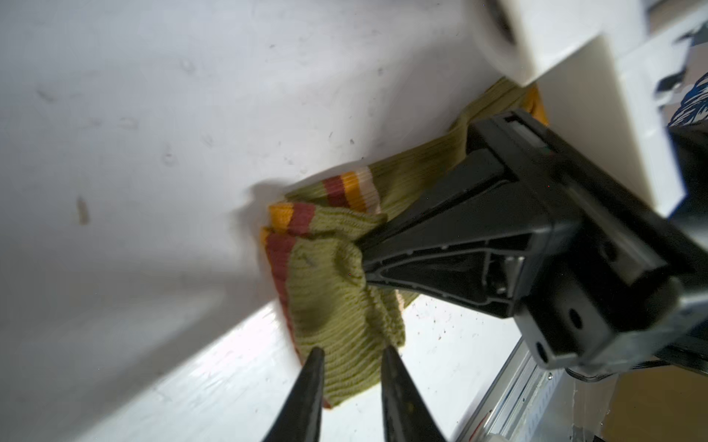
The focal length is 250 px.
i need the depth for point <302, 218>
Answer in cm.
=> 10.2 cm.
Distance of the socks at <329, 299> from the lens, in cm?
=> 11.1 cm.
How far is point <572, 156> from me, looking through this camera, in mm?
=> 96 mm.
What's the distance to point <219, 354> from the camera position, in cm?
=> 10.6 cm.
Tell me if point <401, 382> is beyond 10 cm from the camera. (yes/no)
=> No.
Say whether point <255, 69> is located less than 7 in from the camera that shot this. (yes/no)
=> Yes.
